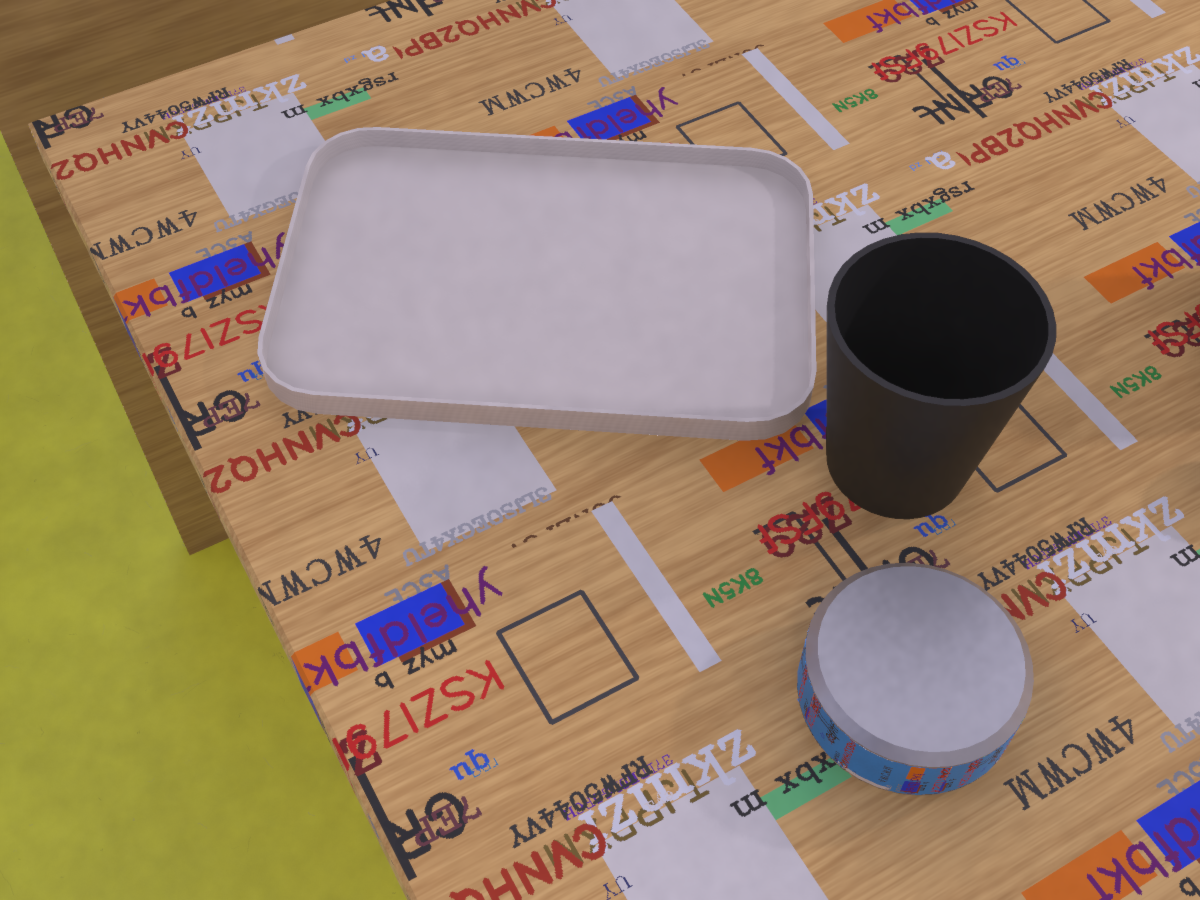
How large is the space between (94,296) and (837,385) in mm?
792

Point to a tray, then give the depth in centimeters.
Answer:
(547,285), 67.6 centimeters

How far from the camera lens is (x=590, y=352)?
2.141ft

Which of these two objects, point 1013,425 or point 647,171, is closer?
point 1013,425

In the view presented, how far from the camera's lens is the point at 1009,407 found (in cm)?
53.3

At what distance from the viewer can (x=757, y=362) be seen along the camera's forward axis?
25.58 inches

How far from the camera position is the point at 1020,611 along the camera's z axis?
0.579m

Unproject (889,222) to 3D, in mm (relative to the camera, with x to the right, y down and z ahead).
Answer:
(144, -113, 706)

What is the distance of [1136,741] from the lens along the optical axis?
0.546m

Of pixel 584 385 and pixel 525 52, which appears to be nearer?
pixel 584 385

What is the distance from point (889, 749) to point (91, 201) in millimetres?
473

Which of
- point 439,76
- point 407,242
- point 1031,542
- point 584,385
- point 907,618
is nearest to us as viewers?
point 907,618

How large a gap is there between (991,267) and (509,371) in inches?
8.52

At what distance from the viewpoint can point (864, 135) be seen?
2.435ft

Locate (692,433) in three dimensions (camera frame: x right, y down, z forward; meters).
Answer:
(0.041, -0.007, 0.626)

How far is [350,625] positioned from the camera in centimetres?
57.3

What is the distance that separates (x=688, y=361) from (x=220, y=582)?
93.3 cm

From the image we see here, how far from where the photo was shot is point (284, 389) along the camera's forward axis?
2.060 feet
